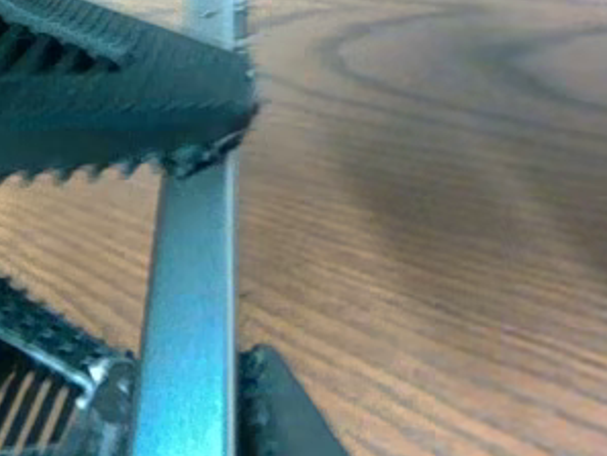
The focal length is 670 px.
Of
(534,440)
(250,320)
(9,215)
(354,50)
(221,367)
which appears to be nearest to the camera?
(221,367)

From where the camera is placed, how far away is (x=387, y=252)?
37.0 cm

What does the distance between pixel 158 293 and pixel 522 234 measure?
11.63 inches

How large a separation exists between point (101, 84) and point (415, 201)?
31.7cm

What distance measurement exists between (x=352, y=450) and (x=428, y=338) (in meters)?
0.064

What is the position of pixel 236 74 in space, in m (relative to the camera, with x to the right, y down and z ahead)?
(-0.008, -0.019, 0.080)

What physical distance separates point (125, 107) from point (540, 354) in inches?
11.22

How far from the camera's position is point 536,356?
1.052 feet

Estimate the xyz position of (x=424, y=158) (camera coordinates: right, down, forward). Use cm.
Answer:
(6.5, -4.0, 38.9)

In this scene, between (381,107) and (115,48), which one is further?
(381,107)

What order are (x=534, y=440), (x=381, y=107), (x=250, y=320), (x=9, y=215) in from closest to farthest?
(x=534, y=440) < (x=250, y=320) < (x=381, y=107) < (x=9, y=215)

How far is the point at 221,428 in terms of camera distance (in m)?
0.069

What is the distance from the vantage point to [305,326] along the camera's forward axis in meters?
0.365

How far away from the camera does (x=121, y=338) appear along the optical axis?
401mm

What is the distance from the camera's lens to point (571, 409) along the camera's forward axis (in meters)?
0.306

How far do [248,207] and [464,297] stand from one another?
140 millimetres

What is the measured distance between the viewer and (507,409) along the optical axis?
314mm

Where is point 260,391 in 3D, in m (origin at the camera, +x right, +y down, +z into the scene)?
(-0.005, 0.018, 0.076)

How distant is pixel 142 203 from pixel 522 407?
0.863 ft

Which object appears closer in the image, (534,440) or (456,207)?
(534,440)

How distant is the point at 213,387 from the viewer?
0.072 m

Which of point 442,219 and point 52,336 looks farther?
point 442,219

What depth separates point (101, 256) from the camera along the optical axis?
44.2cm
